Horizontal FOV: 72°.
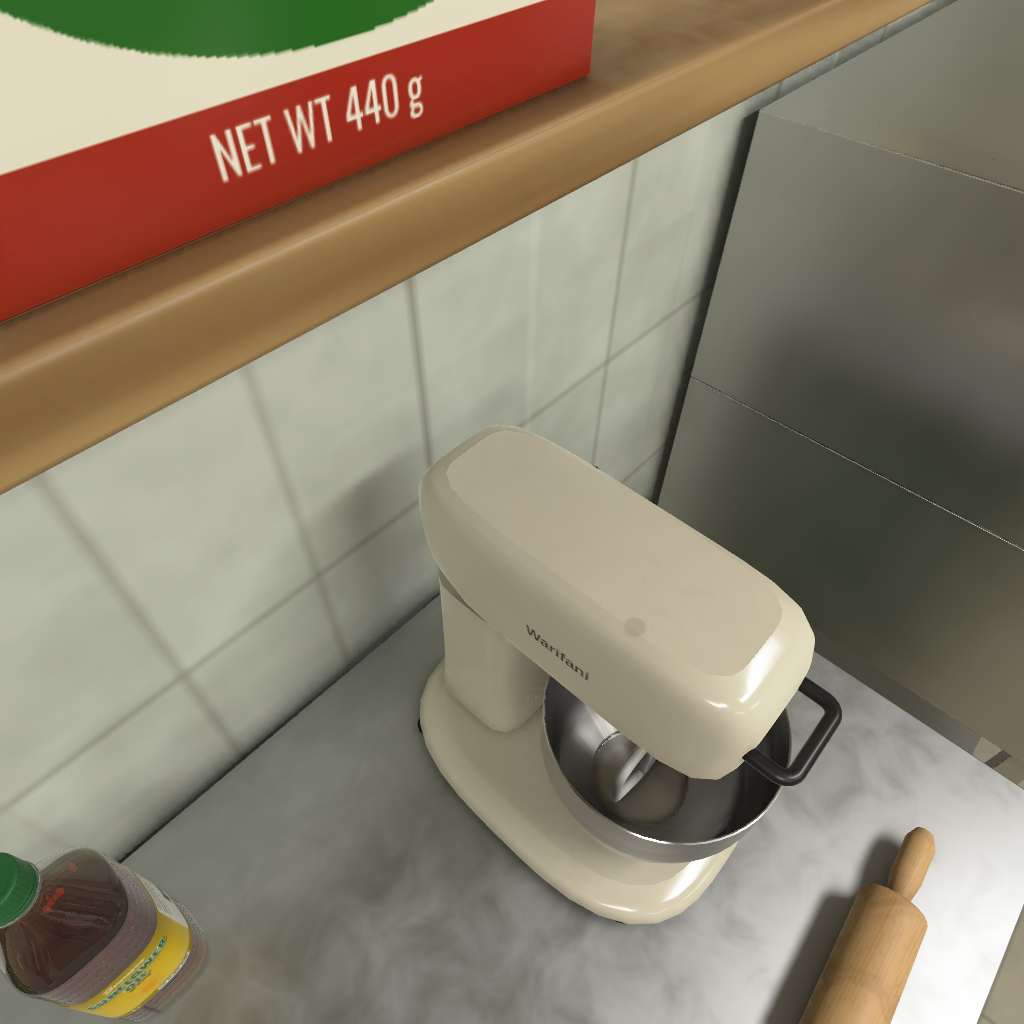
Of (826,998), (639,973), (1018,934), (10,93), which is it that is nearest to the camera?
(10,93)

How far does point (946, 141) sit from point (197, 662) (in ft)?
3.013

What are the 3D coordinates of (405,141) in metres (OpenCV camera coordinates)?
(-0.024, -0.085, 0.161)

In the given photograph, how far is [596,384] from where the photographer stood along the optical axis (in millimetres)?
910

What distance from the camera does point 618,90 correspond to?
0.192 metres

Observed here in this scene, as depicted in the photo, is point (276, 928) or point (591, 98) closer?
point (591, 98)

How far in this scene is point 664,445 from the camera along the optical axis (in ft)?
4.068

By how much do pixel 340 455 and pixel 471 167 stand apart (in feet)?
1.536

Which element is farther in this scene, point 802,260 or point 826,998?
point 802,260

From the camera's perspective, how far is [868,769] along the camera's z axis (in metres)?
0.736

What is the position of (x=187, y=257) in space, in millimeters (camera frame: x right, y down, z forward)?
(-62, -48, 134)

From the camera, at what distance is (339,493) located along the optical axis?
2.088 feet

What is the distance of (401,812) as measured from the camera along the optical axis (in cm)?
70.3

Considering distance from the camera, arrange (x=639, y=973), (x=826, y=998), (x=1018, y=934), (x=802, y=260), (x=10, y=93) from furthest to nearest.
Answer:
(x=1018, y=934) → (x=802, y=260) → (x=639, y=973) → (x=826, y=998) → (x=10, y=93)

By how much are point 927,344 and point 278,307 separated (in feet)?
2.875

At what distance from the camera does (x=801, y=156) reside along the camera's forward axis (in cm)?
80.0

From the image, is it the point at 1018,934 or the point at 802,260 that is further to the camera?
the point at 1018,934

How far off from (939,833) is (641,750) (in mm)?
362

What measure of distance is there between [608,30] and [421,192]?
119 mm

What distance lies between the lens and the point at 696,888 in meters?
0.634

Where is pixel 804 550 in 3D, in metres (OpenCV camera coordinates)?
(0.473, 0.062, 1.137)

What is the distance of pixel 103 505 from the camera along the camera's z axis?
46.1cm

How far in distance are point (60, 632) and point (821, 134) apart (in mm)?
870
